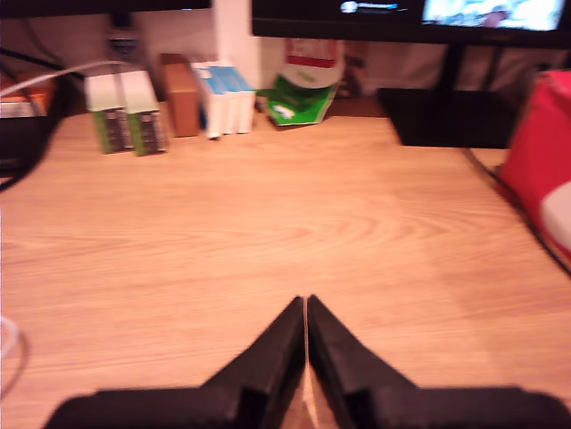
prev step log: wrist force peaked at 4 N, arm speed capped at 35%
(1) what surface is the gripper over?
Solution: light wood-look desk
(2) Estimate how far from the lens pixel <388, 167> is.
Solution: About 44 centimeters.
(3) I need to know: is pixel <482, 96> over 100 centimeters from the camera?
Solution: No.
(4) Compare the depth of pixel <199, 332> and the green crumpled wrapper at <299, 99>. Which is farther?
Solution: The green crumpled wrapper at <299, 99>.
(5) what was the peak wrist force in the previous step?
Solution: The wrist force peaked at 4 N.
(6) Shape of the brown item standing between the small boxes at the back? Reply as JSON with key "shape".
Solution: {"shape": "rectangular box"}
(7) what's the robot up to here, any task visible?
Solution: No clear task is visible; the gripper is just over a clear patch of desk, holding nothing obvious.
